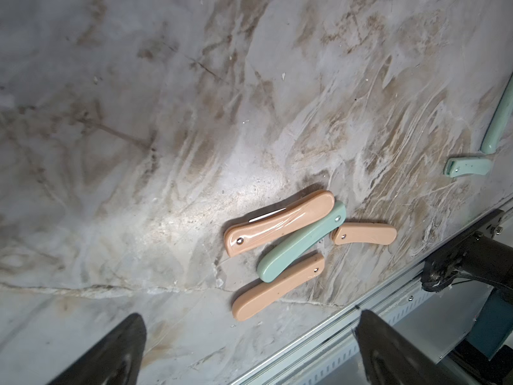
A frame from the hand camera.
(1) The distance from the gripper fingertips to the green knife located at (290, 249) is what in centimetres? Answer in JSON.
Solution: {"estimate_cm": 9.7}
